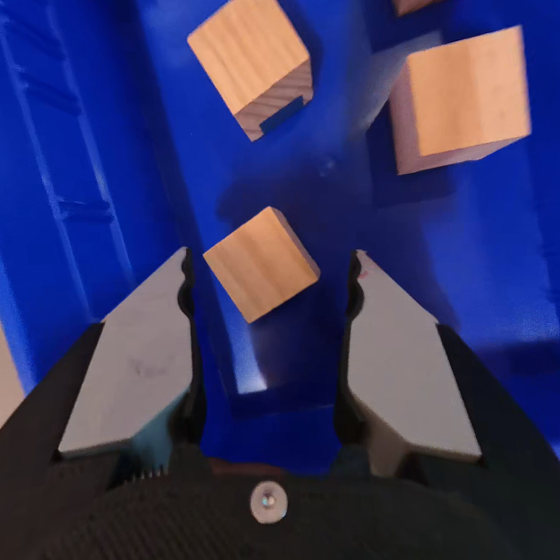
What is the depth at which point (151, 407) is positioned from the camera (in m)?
0.067

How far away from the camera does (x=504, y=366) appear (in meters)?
0.171

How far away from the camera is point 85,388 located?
0.071 metres

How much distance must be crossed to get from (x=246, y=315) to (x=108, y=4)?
18.5cm

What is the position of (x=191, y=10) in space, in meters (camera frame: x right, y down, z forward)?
(-0.048, -0.145, 0.171)

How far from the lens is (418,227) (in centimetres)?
16.8

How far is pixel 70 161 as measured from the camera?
0.410 feet

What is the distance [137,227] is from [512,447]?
15.6cm

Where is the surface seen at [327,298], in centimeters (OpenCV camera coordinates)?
(2.7, 1.0, 18.0)

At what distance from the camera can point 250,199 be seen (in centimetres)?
17.9

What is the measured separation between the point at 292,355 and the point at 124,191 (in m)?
0.124

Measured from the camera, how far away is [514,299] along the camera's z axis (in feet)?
0.544

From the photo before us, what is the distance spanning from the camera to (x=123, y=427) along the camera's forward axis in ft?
0.207

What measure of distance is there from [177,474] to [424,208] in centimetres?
16.1

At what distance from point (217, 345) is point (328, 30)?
181 mm

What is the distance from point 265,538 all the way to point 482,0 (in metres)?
0.220

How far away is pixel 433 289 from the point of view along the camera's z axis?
6.74 inches

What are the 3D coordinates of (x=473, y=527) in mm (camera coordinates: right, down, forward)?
(29, 37, 48)
